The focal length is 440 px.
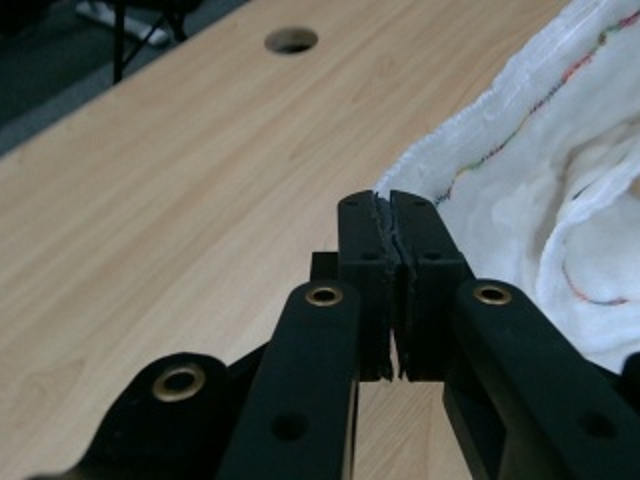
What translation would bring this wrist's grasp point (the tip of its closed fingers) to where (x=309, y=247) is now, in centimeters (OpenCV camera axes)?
(-1.9, 0.9, 15.2)

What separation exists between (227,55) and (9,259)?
23.8cm

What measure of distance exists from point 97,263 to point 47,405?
8.2 cm

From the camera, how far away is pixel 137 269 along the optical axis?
262 millimetres

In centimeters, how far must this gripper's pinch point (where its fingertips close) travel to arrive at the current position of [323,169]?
19.5

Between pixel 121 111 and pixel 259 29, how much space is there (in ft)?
0.502

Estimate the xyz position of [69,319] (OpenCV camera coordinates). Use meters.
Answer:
(-0.136, 0.043, 0.245)

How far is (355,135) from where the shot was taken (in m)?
0.316

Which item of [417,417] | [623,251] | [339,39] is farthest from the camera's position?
[339,39]

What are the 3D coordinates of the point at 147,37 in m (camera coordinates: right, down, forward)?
(-0.524, -0.620, 1.361)

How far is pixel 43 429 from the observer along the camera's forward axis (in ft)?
0.693

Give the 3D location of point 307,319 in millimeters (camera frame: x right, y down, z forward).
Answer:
(-2, 12, 68)

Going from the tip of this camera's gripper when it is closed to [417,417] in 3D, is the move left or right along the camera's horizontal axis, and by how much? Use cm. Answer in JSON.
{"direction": "right", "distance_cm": 3.2}

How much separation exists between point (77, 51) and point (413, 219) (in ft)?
6.589

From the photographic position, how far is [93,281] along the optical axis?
260 millimetres

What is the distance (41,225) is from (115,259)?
6.4cm

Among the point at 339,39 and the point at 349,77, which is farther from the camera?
the point at 339,39

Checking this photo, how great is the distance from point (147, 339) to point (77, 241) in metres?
0.090

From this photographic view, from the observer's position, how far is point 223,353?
0.224 meters

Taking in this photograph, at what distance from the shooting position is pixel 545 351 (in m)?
0.059

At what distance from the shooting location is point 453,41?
0.379 metres

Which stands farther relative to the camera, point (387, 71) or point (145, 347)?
point (387, 71)

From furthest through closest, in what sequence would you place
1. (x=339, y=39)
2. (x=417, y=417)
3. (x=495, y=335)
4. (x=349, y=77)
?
(x=339, y=39), (x=349, y=77), (x=417, y=417), (x=495, y=335)

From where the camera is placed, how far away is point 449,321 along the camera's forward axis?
0.080m

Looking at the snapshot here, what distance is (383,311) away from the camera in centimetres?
8.3

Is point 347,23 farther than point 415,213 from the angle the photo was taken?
Yes

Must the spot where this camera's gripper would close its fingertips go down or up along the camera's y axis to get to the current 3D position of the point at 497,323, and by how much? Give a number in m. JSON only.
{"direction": "down", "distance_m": 0.017}
